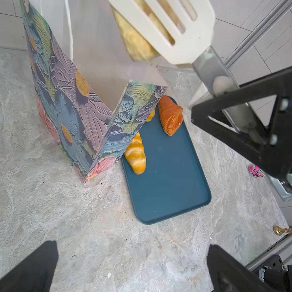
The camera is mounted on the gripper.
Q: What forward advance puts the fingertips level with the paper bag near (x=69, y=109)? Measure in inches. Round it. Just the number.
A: 7
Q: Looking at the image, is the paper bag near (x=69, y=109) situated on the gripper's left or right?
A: left
